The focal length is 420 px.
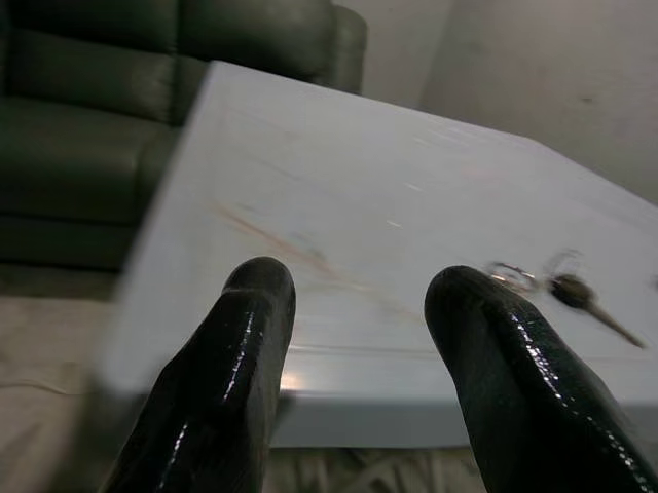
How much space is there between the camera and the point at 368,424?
0.19 metres

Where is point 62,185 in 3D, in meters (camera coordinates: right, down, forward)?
(-0.593, -0.136, 0.895)

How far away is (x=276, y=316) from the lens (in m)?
0.08

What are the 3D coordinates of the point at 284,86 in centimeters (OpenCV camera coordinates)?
(-8.9, -28.7, 73.8)

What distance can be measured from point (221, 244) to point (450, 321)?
0.20 meters

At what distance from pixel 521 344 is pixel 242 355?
4.5 cm

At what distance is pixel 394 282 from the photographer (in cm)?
28.5

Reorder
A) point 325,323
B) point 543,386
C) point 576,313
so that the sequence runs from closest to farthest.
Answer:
point 543,386, point 325,323, point 576,313

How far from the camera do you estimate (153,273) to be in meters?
0.23

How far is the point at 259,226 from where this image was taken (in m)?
0.30

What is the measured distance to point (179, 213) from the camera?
0.29 metres

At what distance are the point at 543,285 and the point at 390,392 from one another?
7.98 inches

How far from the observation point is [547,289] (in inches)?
13.14

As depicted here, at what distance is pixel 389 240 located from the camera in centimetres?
33.6

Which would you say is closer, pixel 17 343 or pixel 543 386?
pixel 543 386

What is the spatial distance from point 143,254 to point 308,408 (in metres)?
0.13

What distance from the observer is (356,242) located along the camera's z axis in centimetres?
31.8

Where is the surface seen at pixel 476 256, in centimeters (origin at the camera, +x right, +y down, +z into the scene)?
(12.0, 0.7, 35.2)

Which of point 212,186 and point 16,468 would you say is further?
point 16,468

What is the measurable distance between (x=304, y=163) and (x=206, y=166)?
0.11m

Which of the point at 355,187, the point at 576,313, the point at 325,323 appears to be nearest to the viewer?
the point at 325,323

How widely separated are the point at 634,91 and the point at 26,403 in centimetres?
143.8
